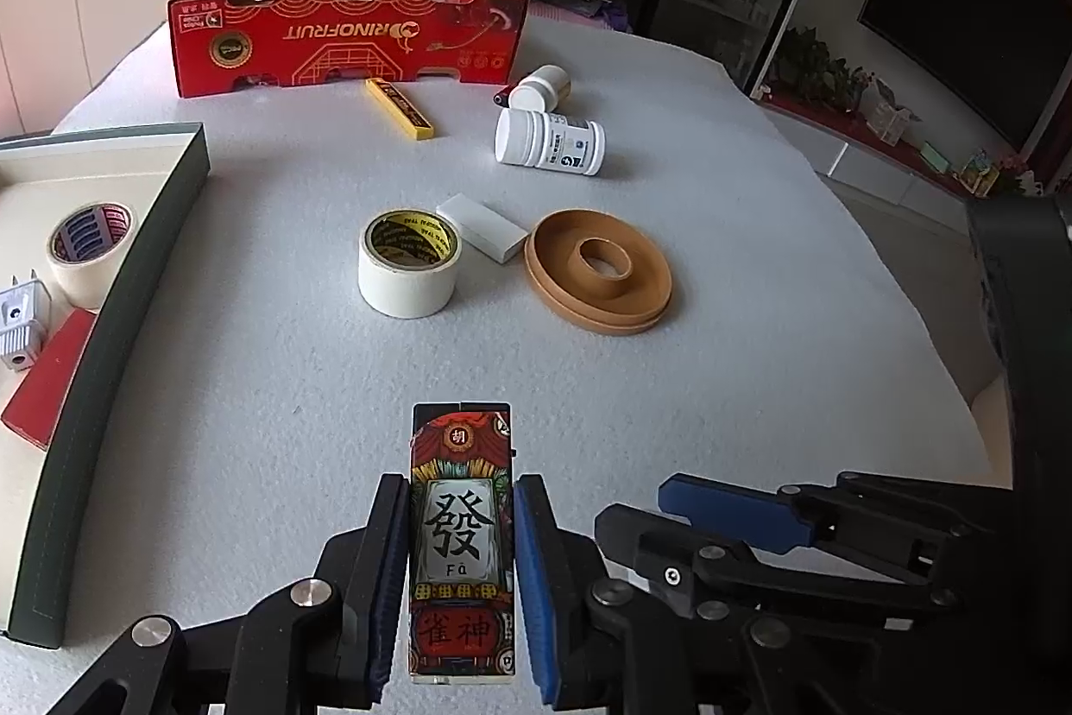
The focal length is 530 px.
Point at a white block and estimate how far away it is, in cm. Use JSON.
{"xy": [482, 224], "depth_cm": 28.1}
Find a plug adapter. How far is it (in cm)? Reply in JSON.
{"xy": [17, 321], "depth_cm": 18.4}
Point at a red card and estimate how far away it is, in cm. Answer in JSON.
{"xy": [45, 377], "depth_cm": 17.9}
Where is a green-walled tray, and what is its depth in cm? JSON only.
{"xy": [110, 321], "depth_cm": 18.7}
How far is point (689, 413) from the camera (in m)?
0.241
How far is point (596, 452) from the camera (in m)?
0.220
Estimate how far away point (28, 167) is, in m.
0.260
